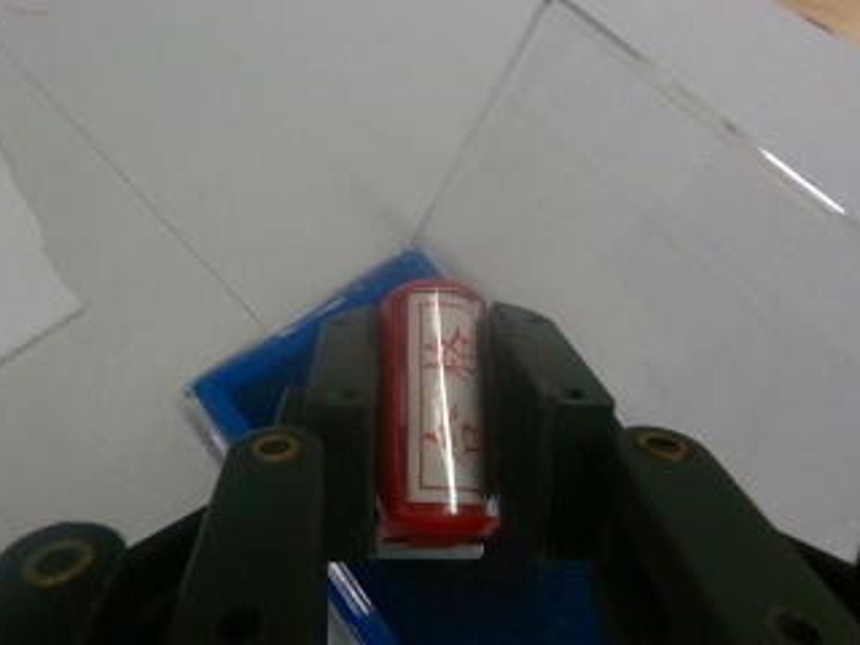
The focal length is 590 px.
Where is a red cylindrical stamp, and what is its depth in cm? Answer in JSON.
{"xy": [439, 514], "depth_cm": 8.2}
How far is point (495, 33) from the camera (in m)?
0.27
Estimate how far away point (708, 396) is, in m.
0.19
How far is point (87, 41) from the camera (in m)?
0.25
